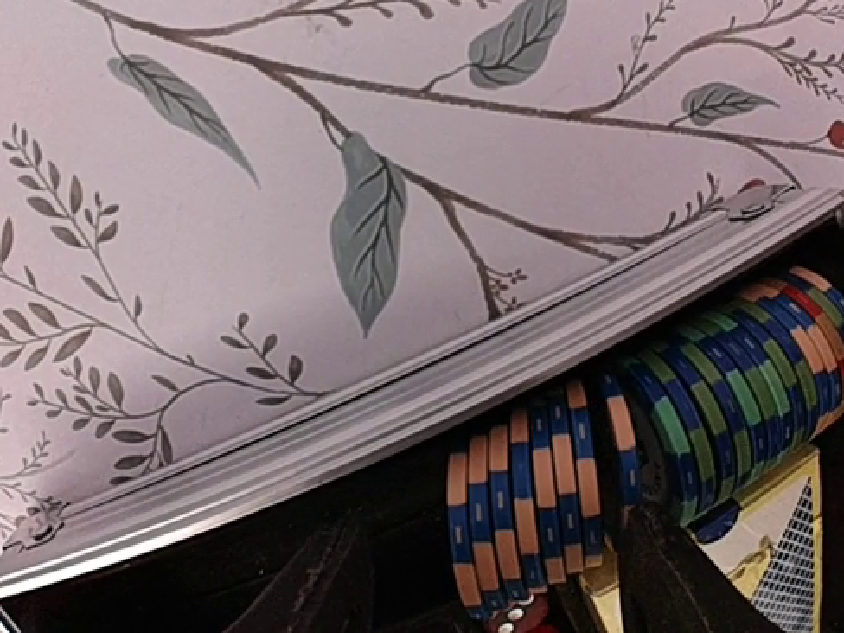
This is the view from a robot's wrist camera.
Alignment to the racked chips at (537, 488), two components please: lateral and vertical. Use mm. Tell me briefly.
About 7 millimeters to the right and 11 millimeters up.

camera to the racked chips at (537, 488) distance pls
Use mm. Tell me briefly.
Estimated at 90 millimeters.

